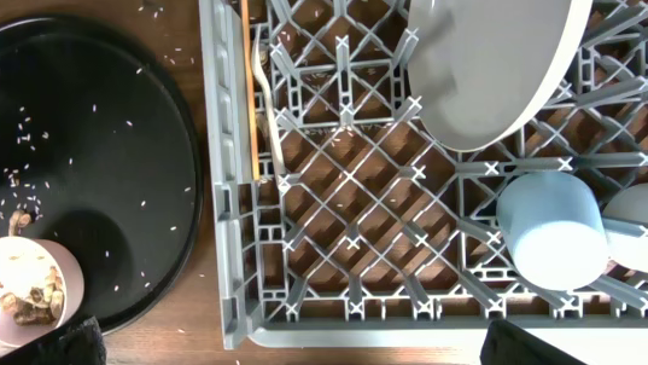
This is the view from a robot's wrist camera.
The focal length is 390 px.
the white cup near (549, 218) approach depth from fingertips: 18 centimeters.
the white cup near (549, 218) left/right of gripper: Right.
